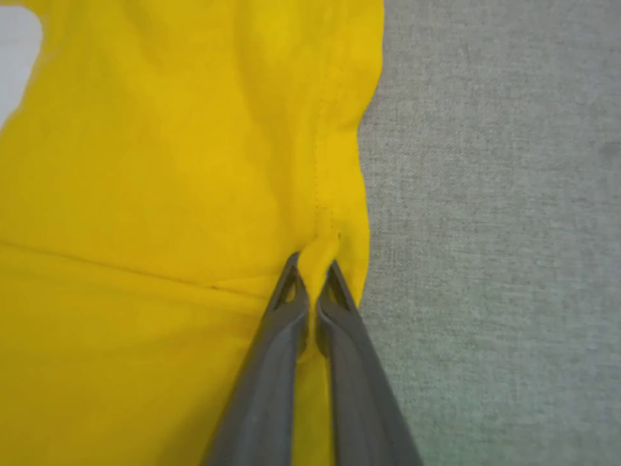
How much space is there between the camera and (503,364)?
0.305 ft

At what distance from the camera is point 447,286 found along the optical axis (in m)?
0.10

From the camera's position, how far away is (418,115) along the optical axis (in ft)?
0.36

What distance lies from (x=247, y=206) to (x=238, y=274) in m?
0.02

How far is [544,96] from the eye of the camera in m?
0.11

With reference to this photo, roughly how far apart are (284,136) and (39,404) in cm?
11.6

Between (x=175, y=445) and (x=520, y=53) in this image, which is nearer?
(x=175, y=445)

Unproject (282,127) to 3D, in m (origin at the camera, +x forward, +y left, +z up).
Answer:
(0.105, 0.009, 0.034)

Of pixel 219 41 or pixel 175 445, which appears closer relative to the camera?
pixel 175 445

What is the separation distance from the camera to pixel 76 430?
9.4cm

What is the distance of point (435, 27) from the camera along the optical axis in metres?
0.12

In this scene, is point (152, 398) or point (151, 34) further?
point (151, 34)

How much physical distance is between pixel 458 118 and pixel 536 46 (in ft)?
0.14

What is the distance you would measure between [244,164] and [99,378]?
82mm

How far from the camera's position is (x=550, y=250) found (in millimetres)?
99

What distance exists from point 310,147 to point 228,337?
64mm

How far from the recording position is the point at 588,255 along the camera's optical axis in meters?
0.10

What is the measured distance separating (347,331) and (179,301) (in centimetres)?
5.6

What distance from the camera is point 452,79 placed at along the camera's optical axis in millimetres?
113

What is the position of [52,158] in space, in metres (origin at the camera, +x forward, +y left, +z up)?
(0.109, 0.092, 0.027)

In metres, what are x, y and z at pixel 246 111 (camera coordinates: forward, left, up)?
(0.110, 0.022, 0.042)
